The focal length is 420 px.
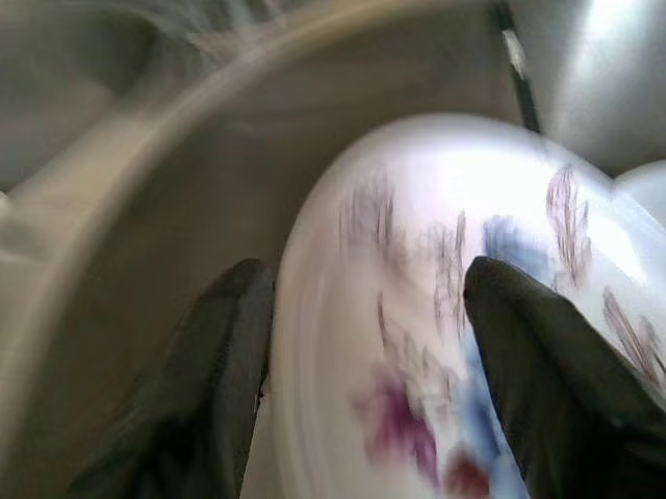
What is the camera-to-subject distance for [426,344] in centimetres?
14.1

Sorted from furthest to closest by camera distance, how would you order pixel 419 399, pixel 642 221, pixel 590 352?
pixel 642 221 → pixel 419 399 → pixel 590 352

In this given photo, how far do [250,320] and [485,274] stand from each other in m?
0.054

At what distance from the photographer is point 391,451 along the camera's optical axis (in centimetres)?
11.8

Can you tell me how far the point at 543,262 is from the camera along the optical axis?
175 mm

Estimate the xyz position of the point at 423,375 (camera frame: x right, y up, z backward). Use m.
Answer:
(0.029, -0.042, -0.135)

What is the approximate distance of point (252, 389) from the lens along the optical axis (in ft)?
0.252

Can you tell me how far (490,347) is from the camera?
89mm

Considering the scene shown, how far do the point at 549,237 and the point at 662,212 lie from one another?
0.063m

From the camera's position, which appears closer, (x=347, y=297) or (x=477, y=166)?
(x=347, y=297)

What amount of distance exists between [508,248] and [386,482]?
10.1 centimetres

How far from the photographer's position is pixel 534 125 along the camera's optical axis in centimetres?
21.8

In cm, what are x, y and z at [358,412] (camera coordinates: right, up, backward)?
(0.7, -4.6, -11.5)

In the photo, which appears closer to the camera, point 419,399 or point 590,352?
point 590,352

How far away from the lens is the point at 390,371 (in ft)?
0.424

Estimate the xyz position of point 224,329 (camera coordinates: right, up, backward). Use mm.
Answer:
(-18, -14, -69)

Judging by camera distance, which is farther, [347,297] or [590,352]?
[347,297]

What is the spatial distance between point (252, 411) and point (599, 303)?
0.542 ft

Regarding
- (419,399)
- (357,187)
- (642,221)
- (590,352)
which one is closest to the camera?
(590,352)

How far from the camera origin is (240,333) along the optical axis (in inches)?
2.82

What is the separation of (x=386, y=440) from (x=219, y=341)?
7.5 cm

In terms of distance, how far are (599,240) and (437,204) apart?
8.4 cm

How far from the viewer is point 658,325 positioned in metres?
0.179
